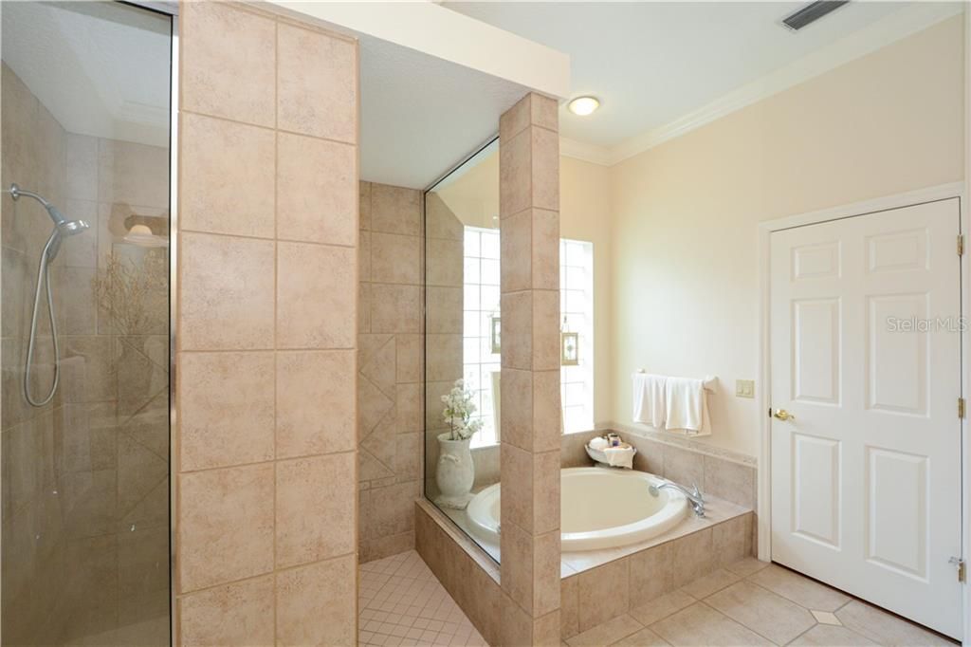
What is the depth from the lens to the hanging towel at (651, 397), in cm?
300.0
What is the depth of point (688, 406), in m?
2.785
